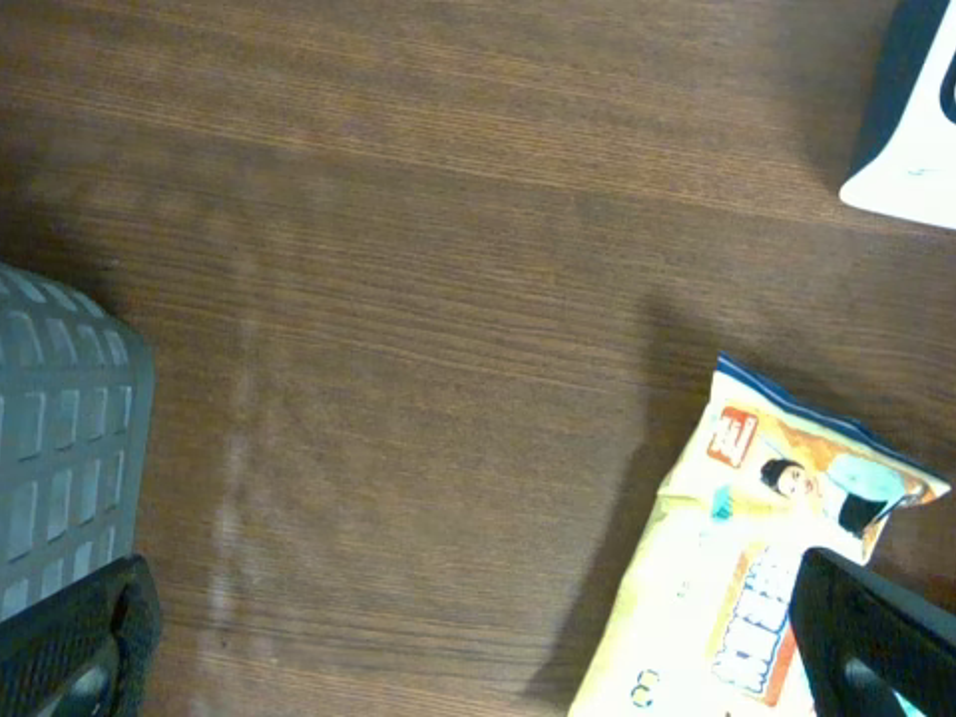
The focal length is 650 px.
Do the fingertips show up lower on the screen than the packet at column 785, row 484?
Yes

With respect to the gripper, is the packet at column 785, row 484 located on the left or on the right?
Right

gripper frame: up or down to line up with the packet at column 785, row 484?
Down

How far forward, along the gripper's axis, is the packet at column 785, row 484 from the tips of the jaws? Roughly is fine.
0.17 metres

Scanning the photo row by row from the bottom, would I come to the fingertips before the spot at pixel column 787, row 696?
No

